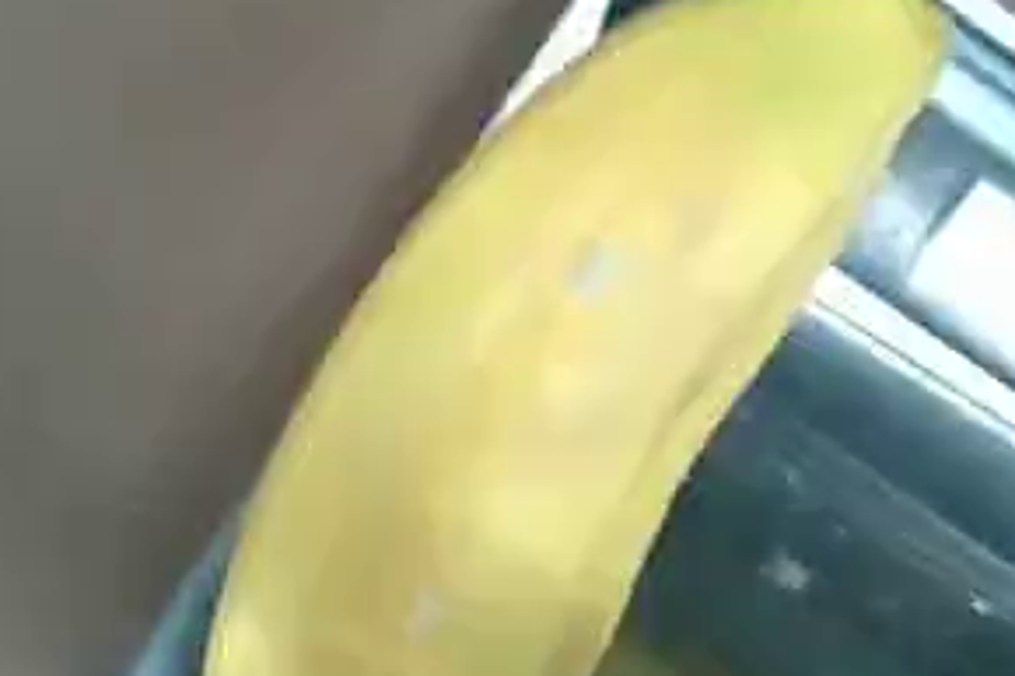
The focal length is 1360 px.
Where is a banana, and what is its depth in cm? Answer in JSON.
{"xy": [502, 422], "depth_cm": 12.3}
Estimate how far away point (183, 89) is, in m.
0.24
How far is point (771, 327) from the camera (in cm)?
12.5
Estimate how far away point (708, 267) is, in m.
0.12
